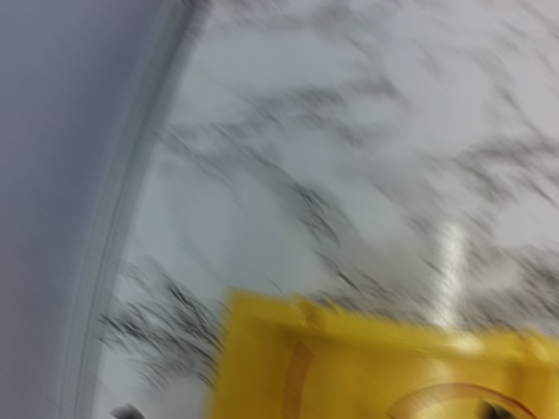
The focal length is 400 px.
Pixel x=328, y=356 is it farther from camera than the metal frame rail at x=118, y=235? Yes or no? no
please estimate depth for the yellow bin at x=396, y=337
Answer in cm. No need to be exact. The distance from the camera to the yellow bin at x=396, y=337 comes out to 14 centimeters.
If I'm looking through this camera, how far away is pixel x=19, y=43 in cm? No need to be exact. From the lens, pixel x=19, y=43 is about 22 centimeters away.
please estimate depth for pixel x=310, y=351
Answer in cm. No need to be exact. The range from the camera to pixel x=310, y=351 is 22 centimeters.
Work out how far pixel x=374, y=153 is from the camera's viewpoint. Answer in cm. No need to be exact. The camera is separated from pixel x=374, y=153 by 25 centimeters.
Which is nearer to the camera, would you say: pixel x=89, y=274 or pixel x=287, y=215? Looking at pixel x=89, y=274 and pixel x=287, y=215, the camera sits closer to pixel x=287, y=215.
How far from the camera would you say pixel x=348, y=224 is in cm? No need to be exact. The z-distance from the camera to pixel x=348, y=224 is 24 centimeters.
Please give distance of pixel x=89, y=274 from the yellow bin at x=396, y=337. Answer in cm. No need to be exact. As the crow flies, pixel x=89, y=274 to the yellow bin at x=396, y=337 is 24 centimeters.
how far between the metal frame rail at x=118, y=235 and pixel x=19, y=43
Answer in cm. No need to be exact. distance from the metal frame rail at x=118, y=235 to pixel x=19, y=43 is roughly 16 centimeters
